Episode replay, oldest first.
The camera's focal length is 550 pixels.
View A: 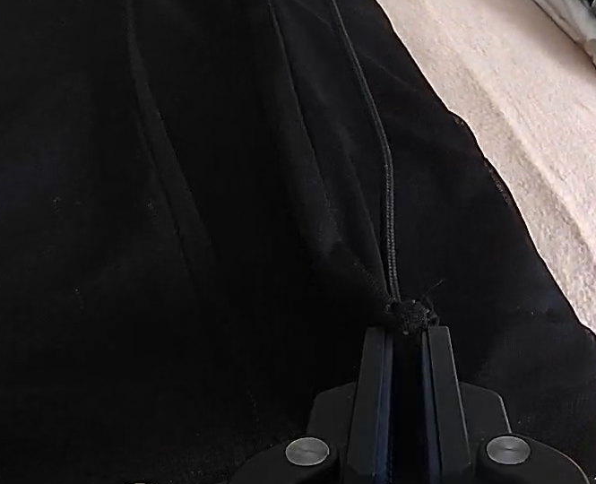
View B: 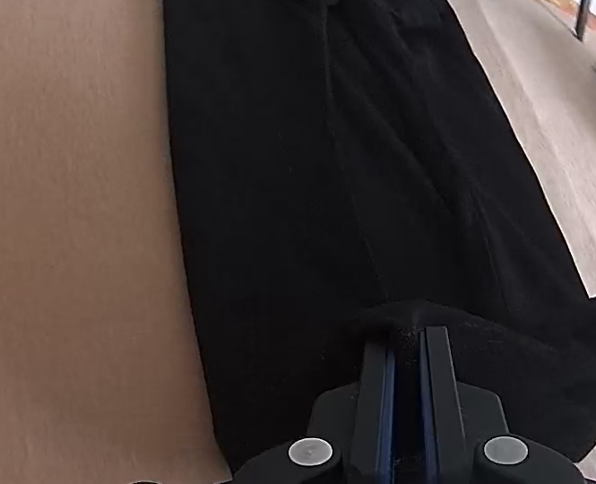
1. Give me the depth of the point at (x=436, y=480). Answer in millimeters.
The point at (x=436, y=480) sits about 75 mm away.
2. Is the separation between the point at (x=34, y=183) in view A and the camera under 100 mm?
No
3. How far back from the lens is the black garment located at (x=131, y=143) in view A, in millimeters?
Roughly 165 mm from the viewpoint.
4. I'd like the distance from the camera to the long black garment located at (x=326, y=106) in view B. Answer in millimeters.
It's about 264 mm away.
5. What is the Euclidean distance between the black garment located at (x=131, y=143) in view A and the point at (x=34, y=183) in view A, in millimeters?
~34 mm
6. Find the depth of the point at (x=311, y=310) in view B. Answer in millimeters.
205 mm.
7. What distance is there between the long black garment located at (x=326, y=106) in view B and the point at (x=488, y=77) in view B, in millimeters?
Looks like 174 mm.
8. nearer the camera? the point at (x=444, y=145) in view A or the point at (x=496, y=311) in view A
It's the point at (x=496, y=311) in view A.
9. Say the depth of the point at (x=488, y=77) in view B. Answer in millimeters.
I'd say 373 mm.
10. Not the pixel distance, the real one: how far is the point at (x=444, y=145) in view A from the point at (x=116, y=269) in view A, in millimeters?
~135 mm
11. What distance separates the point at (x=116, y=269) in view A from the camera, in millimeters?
Estimated at 140 mm.
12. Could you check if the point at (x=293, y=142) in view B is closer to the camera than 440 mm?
Yes
